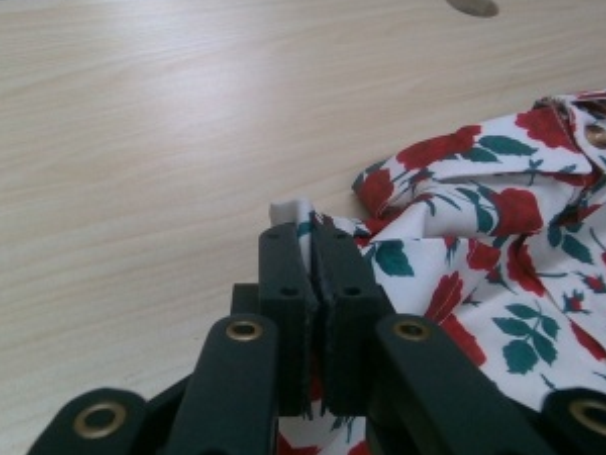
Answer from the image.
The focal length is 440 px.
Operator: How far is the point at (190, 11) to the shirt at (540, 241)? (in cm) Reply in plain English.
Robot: Around 28.2 centimeters.
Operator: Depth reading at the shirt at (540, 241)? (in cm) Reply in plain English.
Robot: About 22.3 centimeters.
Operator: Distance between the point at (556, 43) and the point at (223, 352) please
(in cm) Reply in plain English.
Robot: Best guess: 43.4 centimeters.
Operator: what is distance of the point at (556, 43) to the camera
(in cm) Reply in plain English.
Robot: Approximately 39.2 centimeters.
